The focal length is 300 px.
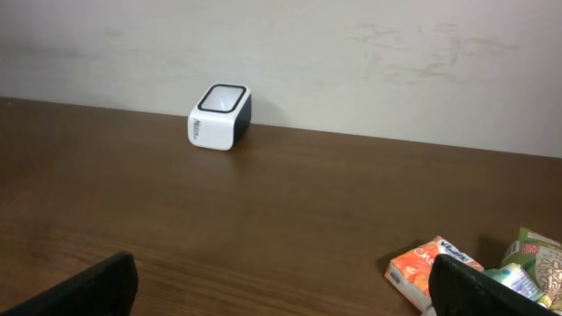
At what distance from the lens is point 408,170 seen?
1.646ft

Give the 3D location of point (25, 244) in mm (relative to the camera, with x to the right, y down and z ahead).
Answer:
(-288, 98, 338)

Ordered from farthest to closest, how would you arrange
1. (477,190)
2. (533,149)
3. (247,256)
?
(533,149) > (477,190) > (247,256)

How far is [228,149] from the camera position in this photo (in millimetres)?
550

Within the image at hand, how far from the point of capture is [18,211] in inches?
15.32

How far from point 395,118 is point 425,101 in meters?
0.06

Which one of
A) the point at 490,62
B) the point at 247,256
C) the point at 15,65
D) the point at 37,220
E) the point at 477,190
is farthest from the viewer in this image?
the point at 15,65

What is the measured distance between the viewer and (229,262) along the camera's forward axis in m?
0.32

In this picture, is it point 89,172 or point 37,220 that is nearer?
point 37,220

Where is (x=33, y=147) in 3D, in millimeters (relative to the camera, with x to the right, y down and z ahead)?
(-455, -20, 550)

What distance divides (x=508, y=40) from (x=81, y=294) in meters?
0.63

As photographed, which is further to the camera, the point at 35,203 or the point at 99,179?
the point at 99,179

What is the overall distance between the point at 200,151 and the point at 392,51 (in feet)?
1.27

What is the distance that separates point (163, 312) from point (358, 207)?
0.865 feet

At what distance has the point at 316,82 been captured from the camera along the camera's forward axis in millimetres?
596

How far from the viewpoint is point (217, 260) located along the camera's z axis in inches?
12.78

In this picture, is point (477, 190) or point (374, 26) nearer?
point (477, 190)

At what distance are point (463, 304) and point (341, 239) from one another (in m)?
0.29

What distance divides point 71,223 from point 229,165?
229 millimetres

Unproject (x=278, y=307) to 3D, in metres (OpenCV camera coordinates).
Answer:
(-0.002, 0.137, 0.277)

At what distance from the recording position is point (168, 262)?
0.32 meters

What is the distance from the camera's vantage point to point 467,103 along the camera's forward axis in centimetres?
54.5

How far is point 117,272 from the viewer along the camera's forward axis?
85 mm
